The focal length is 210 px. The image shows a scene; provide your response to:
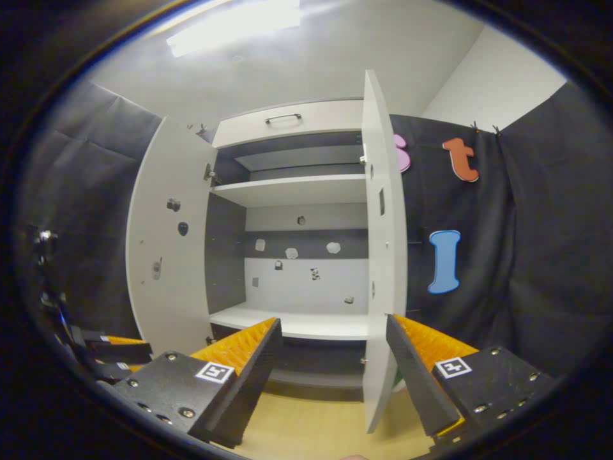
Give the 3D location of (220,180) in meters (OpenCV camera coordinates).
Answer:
(-0.296, -0.190, 0.639)

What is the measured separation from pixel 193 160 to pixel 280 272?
0.563 metres

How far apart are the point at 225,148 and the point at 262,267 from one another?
21.08 inches

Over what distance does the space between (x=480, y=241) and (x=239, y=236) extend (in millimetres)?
1084

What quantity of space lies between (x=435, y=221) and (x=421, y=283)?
1.048 ft

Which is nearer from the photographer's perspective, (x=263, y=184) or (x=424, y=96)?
(x=263, y=184)

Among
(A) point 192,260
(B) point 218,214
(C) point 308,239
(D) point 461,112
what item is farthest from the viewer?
(D) point 461,112

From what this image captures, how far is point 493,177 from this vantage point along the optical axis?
2.287 ft

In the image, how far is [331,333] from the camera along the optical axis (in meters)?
0.483

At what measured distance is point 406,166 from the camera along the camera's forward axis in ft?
2.627

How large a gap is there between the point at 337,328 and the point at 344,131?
648mm

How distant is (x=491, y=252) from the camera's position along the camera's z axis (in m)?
0.677

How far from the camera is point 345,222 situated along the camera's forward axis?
771 mm

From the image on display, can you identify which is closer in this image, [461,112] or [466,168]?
[466,168]

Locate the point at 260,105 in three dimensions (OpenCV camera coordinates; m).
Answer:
(-0.579, -1.637, 1.936)

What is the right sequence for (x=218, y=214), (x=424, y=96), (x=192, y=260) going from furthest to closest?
1. (x=424, y=96)
2. (x=218, y=214)
3. (x=192, y=260)

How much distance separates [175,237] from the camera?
1.451 feet

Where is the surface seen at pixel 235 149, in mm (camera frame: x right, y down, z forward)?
(-248, -311, 624)

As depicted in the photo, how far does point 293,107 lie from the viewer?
571 millimetres

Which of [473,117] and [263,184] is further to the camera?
[473,117]

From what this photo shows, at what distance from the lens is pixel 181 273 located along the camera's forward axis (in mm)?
453

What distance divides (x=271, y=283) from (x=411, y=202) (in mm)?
708

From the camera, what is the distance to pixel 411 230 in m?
0.777
